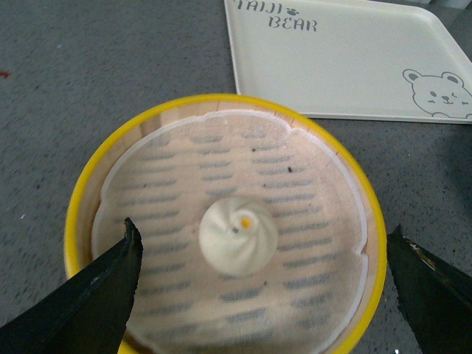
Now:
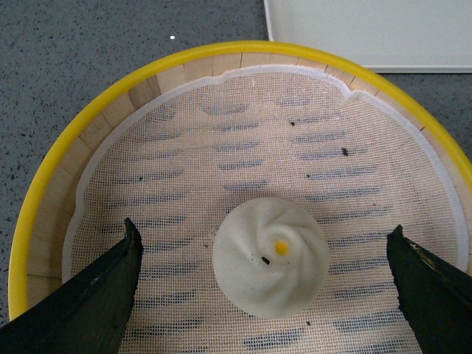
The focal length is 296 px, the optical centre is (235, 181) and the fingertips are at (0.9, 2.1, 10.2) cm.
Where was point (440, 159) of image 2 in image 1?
[348, 173]
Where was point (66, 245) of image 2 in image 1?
[94, 230]
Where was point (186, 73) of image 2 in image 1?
[180, 113]
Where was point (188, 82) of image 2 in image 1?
[180, 119]
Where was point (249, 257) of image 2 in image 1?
[224, 229]
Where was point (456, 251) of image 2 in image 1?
[361, 233]
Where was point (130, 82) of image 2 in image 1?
[142, 119]
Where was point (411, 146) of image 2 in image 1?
[331, 165]
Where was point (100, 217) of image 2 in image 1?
[116, 211]
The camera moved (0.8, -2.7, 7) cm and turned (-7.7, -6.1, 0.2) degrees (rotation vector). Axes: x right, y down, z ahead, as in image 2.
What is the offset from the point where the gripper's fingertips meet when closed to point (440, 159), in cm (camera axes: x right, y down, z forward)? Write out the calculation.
Match in image 1: (348, 173)
Lens distortion: small
Without the rotation = (348, 173) rotated by (7.7, 6.1, -0.2) degrees = (388, 131)
Disparity in x = 388 − 440 = -52 px
Pixels from centre = 388 − 235 = 153 px
Depth = (focal length × move right − pixels from centre × move ahead) ÷ disparity = (296 × 0.8 − 153 × 7) ÷ (-52) = (236.8 − 1071) ÷ (-52) = -834.2 ÷ (-52) = 16.0 cm
Right of the camera = (x − centre x) × depth ÷ focal length = (440 − 235) × 16.0 ÷ 296 = 11.1 cm
Down from the camera = (y − centre y) × depth ÷ focal length = (159 − 181) × 16.0 ÷ 296 = -1.2 cm
From the fingertips = (right, down, depth) − fingertips = (11.1, -1.2, 16.0) − (0.9, 2.1, 10.2) = (10.2, -3.3, 5.8) cm
Between the fingers? no
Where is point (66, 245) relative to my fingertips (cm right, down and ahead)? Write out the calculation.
Match in image 1: (94, 230)
Lens distortion: small
Without the rotation = (94, 230) rotated by (7.7, 6.1, -0.2) degrees = (133, 189)
Disparity in x = 133 − 66 = 67 px
Pixels from centre = 133 − 235 = -102 px
Depth = (focal length × move right − pixels from centre × move ahead) ÷ disparity = (296 × 0.8 − (-102) × 7) ÷ 67 = (236.8 − (-714)) ÷ 67 = 950.8 ÷ 67 = 14.2 cm
Right of the camera = (x − centre x) × depth ÷ focal length = (66 − 235) × 14.2 ÷ 296 = -8.1 cm
Down from the camera = (y − centre y) × depth ÷ focal length = (245 − 181) × 14.2 ÷ 296 = 3.1 cm
From the fingertips = (right, down, depth) − fingertips = (-8.1, 3.1, 14.2) − (0.9, 2.1, 10.2) = (-9.0, 1.0, 4.0) cm
Between the fingers? no
